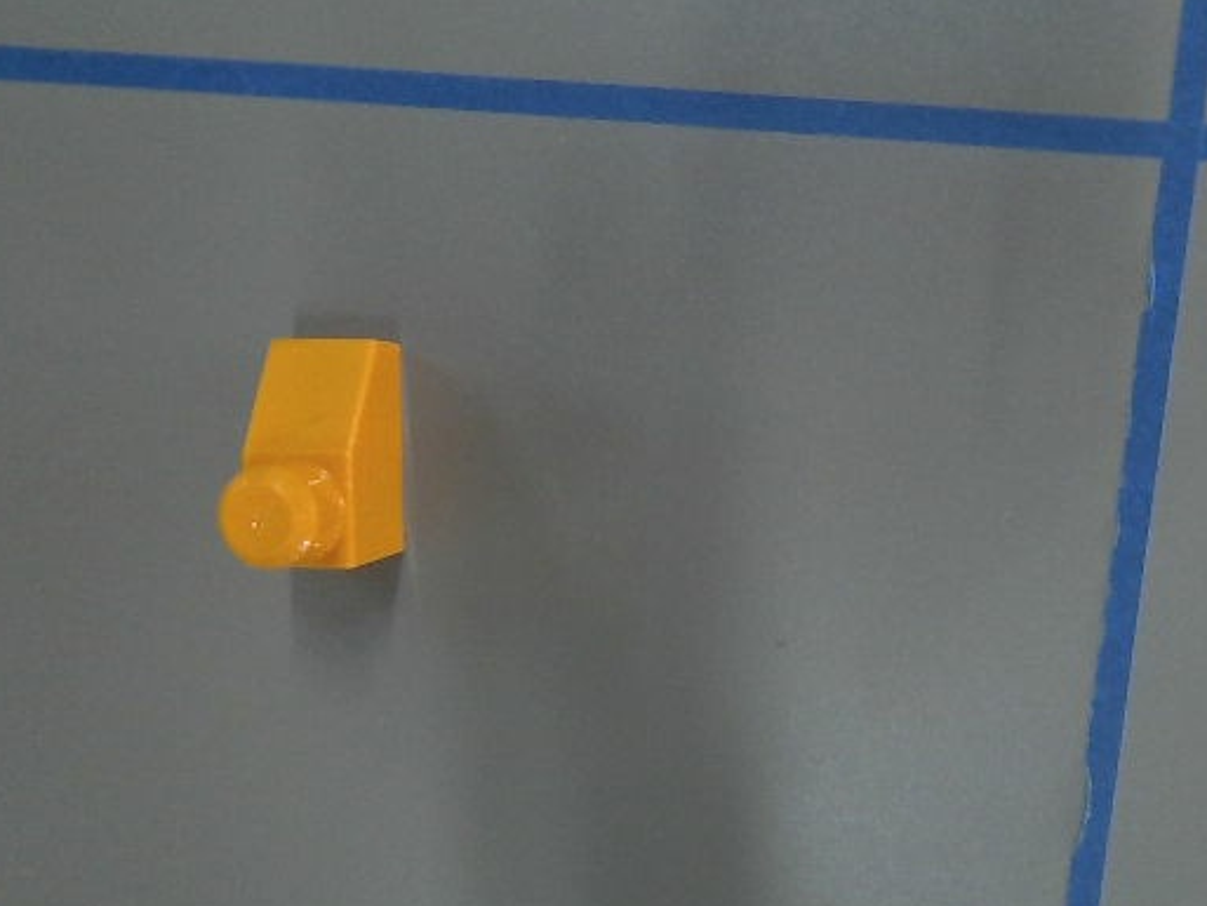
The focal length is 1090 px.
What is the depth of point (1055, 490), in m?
0.316
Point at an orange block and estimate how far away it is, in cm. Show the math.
Pixel: (311, 500)
Edges: (243, 454), (401, 454)
Size in pixels = 401 - 243 = 158 px
Actual size: about 4.4 cm
Distance from the camera = focal length * actual size / size in pixels = 1090 * 4.4 / 158 = 30.4 cm
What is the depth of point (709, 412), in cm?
32.1
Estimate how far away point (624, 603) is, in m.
0.329
